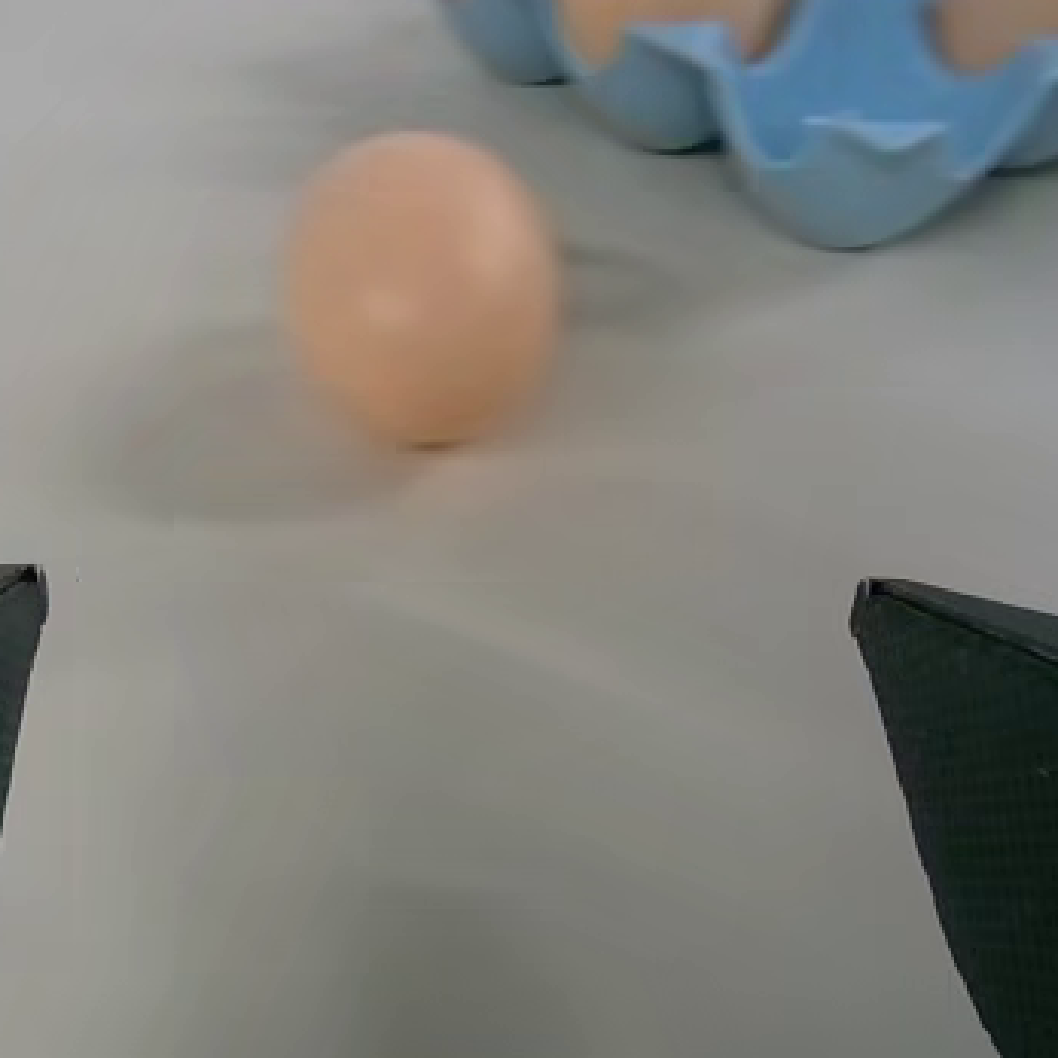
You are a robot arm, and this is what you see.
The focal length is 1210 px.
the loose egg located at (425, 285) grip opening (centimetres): 3.9
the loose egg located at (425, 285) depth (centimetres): 15.9
